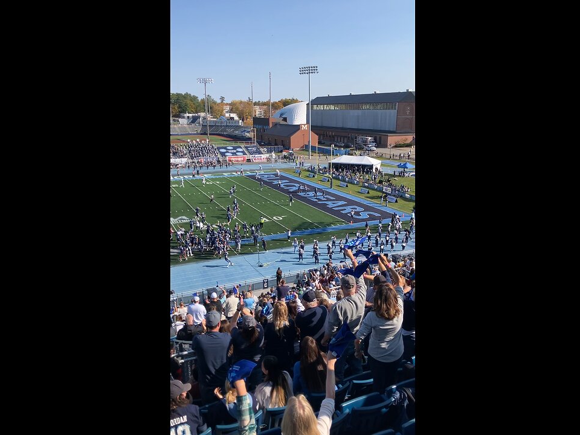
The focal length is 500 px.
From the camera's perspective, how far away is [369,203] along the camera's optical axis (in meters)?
22.0

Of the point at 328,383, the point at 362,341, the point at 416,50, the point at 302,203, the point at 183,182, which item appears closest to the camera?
the point at 416,50

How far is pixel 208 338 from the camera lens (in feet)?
10.4

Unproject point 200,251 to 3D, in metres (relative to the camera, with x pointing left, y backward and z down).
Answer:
(2.77, -15.52, 1.04)

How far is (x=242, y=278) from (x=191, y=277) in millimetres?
1387

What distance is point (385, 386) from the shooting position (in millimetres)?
3356

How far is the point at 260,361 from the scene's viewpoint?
330 centimetres

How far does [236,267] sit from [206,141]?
33218mm

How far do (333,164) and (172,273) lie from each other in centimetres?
1950

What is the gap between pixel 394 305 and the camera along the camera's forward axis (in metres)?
3.28

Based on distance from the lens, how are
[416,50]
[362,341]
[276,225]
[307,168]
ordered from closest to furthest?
[416,50] → [362,341] → [276,225] → [307,168]

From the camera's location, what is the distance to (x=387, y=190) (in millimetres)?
23738

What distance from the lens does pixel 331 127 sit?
2001 inches

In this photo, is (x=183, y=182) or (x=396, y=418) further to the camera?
(x=183, y=182)

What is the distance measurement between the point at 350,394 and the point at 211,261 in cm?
1168

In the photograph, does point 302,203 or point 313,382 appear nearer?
point 313,382

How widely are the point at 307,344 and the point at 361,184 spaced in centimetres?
2346

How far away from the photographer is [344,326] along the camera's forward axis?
3529 mm

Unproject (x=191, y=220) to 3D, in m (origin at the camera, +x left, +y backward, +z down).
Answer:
(3.71, -18.77, 0.10)

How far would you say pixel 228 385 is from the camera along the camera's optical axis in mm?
3125

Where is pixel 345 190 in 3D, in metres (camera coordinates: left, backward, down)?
(-2.79, -25.20, -1.36)

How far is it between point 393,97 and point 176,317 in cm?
3975

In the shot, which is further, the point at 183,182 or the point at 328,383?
the point at 183,182
